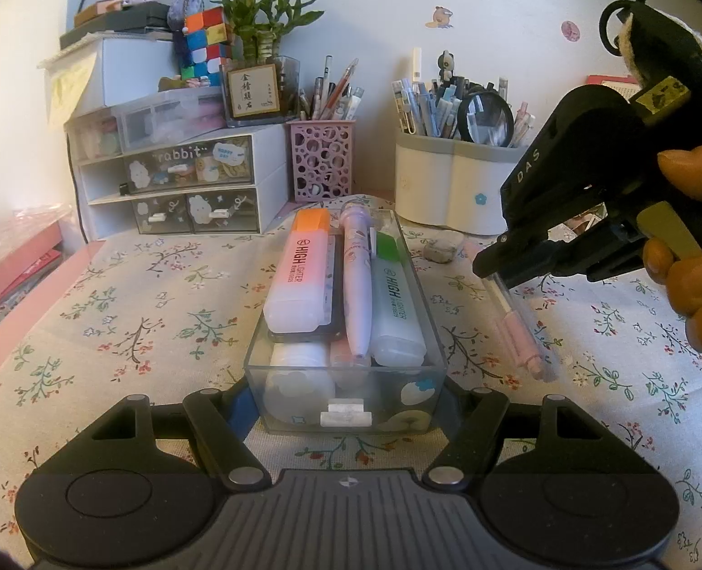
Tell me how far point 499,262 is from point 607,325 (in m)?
0.107

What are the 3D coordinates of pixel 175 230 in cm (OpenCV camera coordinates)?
(-17.6, -5.6, 30.5)

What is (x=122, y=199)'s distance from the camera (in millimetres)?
288

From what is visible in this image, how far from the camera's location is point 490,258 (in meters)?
0.189

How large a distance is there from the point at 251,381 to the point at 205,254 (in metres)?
0.188

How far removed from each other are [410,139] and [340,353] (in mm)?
235

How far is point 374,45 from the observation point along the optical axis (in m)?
0.332

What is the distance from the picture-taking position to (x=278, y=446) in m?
0.126

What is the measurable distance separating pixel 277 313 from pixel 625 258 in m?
0.186

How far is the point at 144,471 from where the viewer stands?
5.3 centimetres

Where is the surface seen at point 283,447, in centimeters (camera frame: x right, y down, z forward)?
(-2.8, 6.6, 12.6)

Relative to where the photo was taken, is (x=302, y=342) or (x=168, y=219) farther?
(x=168, y=219)

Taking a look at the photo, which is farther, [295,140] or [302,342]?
[295,140]

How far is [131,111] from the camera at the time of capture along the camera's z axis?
8.88 inches

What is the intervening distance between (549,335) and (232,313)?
0.200 meters

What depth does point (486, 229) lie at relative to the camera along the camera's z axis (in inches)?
11.68

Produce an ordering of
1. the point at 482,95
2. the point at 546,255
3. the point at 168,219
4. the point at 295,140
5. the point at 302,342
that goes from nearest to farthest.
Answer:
the point at 302,342 → the point at 546,255 → the point at 482,95 → the point at 168,219 → the point at 295,140

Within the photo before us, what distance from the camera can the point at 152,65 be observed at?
246 mm

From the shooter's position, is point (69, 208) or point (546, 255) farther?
point (69, 208)

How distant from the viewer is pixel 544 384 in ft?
0.497

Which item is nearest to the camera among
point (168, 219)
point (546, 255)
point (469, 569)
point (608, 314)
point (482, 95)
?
point (469, 569)

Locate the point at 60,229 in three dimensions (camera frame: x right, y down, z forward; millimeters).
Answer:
(-500, -102, 418)

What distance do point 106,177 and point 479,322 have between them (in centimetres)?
38.9
